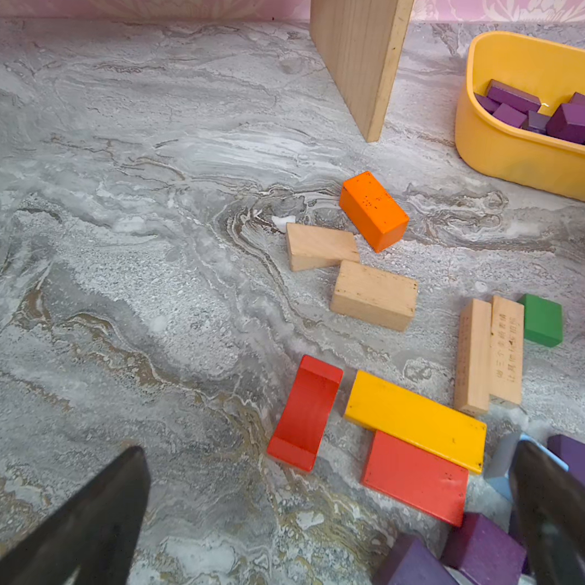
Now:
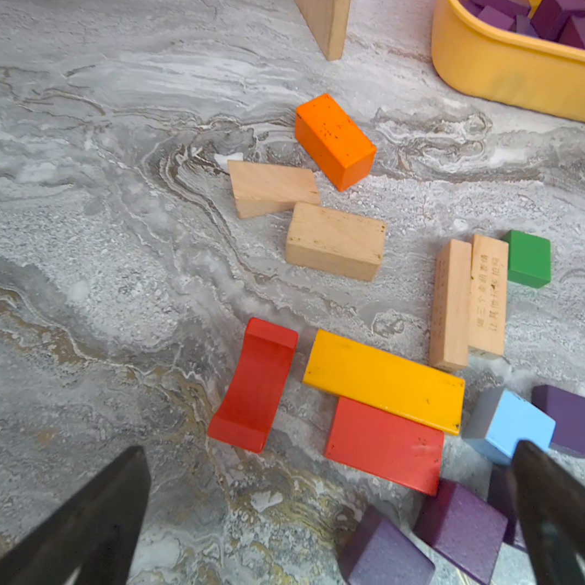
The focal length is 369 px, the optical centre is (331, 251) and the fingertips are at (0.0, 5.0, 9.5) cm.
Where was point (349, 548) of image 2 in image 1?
[382, 570]
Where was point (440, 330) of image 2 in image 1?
[464, 378]
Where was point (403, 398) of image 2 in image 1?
[432, 436]
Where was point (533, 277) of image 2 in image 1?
[547, 337]
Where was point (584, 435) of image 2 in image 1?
out of view
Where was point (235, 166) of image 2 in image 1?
[292, 227]
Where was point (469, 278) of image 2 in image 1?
[490, 334]
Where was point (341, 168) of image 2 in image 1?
[379, 233]
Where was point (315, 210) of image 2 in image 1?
[358, 267]
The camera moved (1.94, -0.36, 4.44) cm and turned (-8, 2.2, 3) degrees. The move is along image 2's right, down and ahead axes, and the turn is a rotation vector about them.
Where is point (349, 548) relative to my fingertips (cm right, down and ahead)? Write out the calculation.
Match in image 1: (382, 570)
Lens distortion: small
Corrected for the turn = (382, 570) rotated by (8, -2.2, -3) degrees = (377, 486)
Disparity in y = 486 − 548 = -62 px
Pixels from centre = 486 − 251 = 235 px
Depth = (focal length × move down − pixels from centre × move ahead) ÷ disparity = (369 × (-0.36) − 235 × 4.44) ÷ (-62) = (-132.84 − 1043.4) ÷ (-62) = -1176.24 ÷ (-62) = 19.0 cm
Right of the camera ≈ 1.0 cm
Down from the camera ≈ 14.4 cm
From the fingertips = (right, down, depth) − fingertips = (1.0, 14.4, 19.0) − (0.0, 5.0, 9.5) = (1.0, 9.4, 9.5) cm
Would the fingertips close on that exact spot? no
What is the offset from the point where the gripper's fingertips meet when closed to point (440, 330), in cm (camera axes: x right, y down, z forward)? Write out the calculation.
Match in image 1: (464, 378)
Lens distortion: small, but non-square pixels can throw off triangulation
Depth by eye ≈ 22.2 cm
Right of the camera ≈ 6.6 cm
Down from the camera ≈ 4.5 cm
From the fingertips = (right, down, depth) − fingertips = (6.6, 4.5, 22.2) − (0.0, 5.0, 9.5) = (6.6, -0.5, 12.7) cm
Would the fingertips close on that exact spot? no
